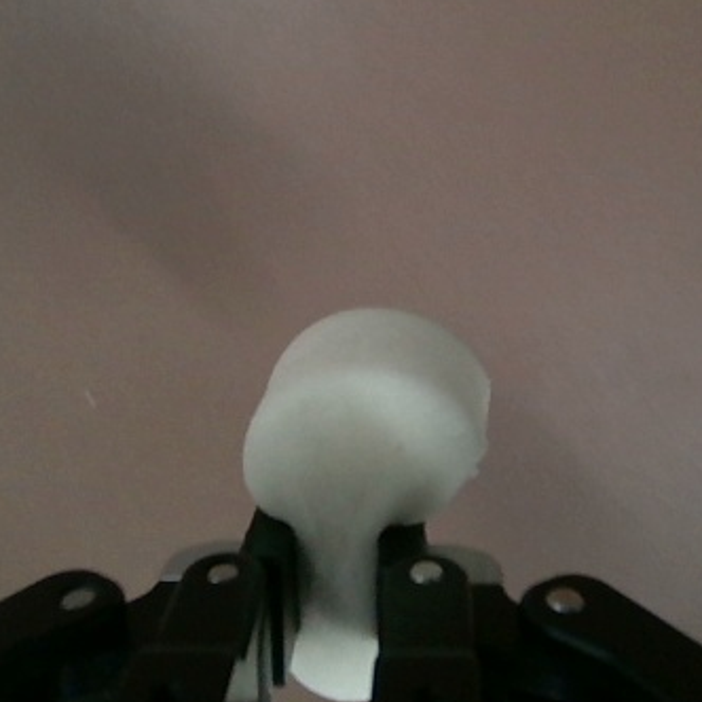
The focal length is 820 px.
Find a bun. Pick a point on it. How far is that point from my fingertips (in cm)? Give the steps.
Where the fingertips would meet: at (344, 545), depth ≈ 16.4 cm
Bun: at (364, 428), depth ≈ 13.0 cm
Forward = object depth − fingertip depth = 13.0 − 16.4 = -3.4 cm
Right of the fingertips ≈ 0.5 cm
Down from the fingertips ≈ -3.2 cm
Distance = √(forward² + right² + down²) = √((-3.4)² + 0.5² + (-3.2)²) = 4.7 cm
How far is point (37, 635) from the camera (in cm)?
10.2
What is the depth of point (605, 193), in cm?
28.7
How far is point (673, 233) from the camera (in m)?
0.288
